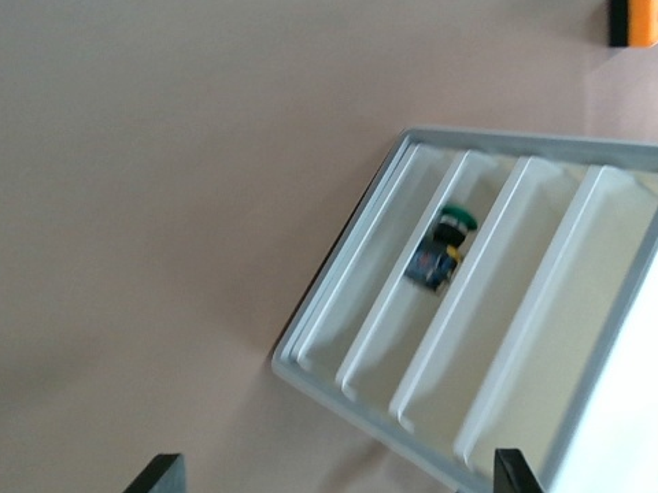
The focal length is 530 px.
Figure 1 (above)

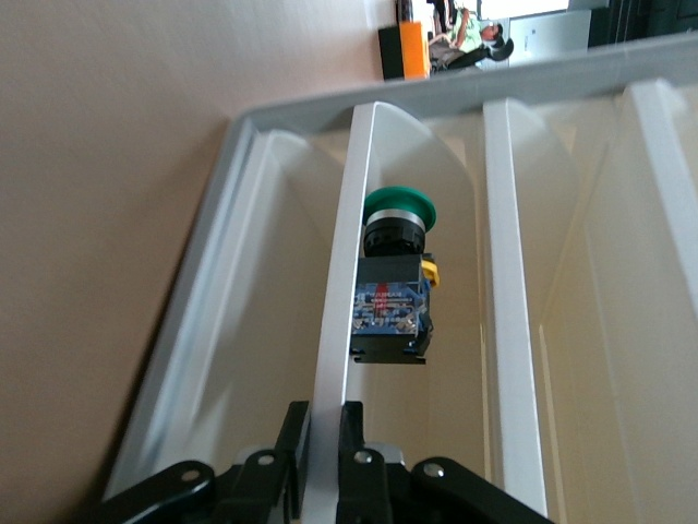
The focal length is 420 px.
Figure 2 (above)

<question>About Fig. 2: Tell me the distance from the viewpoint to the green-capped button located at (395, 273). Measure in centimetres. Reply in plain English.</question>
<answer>It's about 18.9 centimeters away.</answer>
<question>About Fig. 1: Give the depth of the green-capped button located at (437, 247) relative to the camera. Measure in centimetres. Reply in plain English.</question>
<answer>About 47.3 centimeters from the camera.</answer>
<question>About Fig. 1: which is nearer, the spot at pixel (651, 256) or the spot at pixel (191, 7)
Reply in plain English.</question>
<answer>That would be the spot at pixel (651, 256).</answer>
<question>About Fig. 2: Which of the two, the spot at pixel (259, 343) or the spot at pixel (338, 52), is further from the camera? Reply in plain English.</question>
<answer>The spot at pixel (338, 52), it's more distant.</answer>
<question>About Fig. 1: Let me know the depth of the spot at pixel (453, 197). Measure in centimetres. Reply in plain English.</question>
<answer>The camera is 49.6 centimeters from the spot at pixel (453, 197).</answer>
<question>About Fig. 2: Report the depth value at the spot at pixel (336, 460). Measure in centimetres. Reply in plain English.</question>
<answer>The depth is 14.5 centimeters.</answer>
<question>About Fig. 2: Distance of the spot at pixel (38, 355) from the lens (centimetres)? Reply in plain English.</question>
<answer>Roughly 14.0 centimeters.</answer>
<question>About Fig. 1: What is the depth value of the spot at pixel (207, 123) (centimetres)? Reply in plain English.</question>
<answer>43.0 centimeters from the camera.</answer>
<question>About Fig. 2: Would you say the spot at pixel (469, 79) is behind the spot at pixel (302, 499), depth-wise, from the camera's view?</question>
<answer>Yes.</answer>
